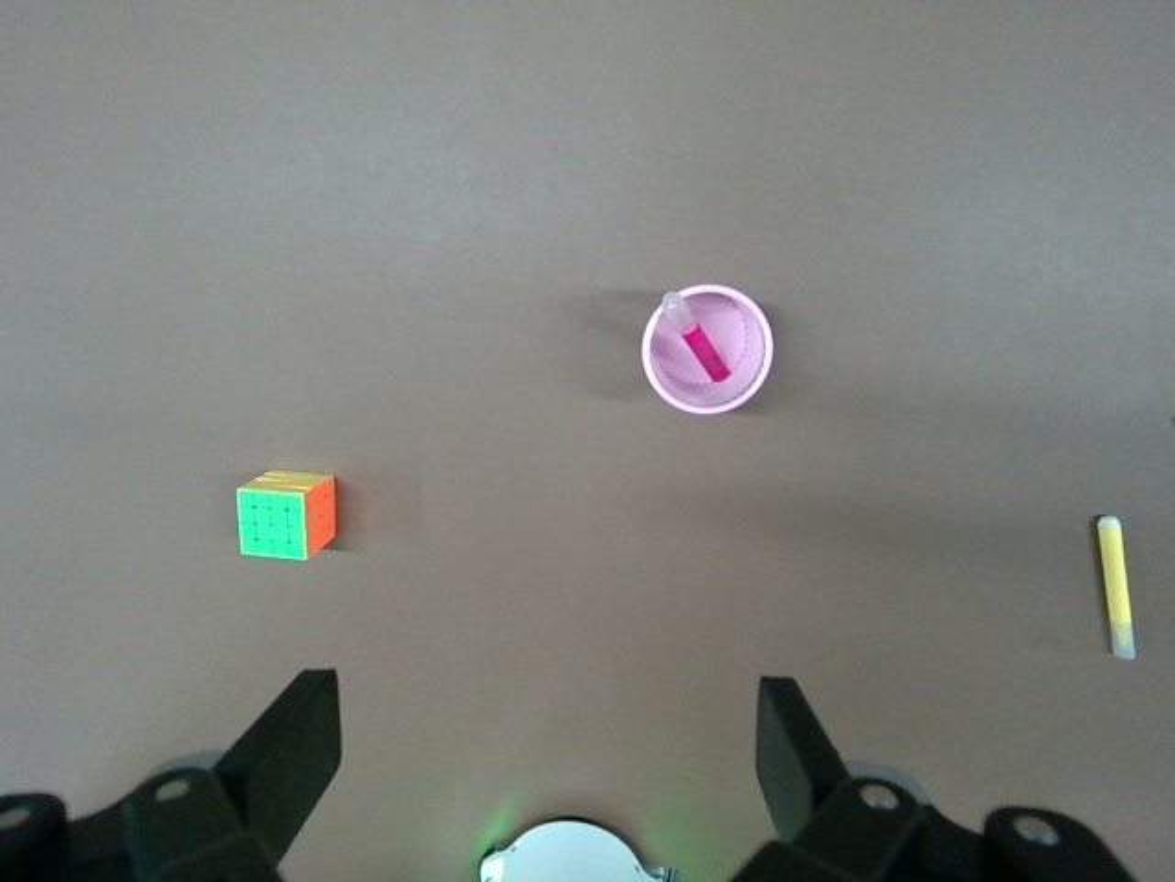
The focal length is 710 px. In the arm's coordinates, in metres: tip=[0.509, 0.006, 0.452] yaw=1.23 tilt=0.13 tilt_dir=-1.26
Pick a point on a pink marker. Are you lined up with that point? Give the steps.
Pink marker: at (674, 304)
Where the gripper would land: (637, 431)
Error right in the picture: about 0.033 m
Error up in the picture: about 0.103 m
Picture right, in the arm's axes = (cos(yaw), sin(yaw)) = (cos(1.23), sin(1.23)) = (0.334, 0.942)
Picture up, in the arm's axes = (-sin(yaw), cos(yaw)) = (-0.942, 0.334)
Move = error right * picture right + error up * picture up = 0.033 * (0.334, 0.942) + 0.103 * (-0.942, 0.334) = (-0.086, 0.065) m
New position = tip + move = (0.509, 0.006) + (-0.086, 0.065) = (0.423, 0.071) m
Length of the move = sqrt((-0.086)^2 + 0.065^2) = 0.108 m
Lined up (within 0.02 m)? 0.108 >= 0.02, so no
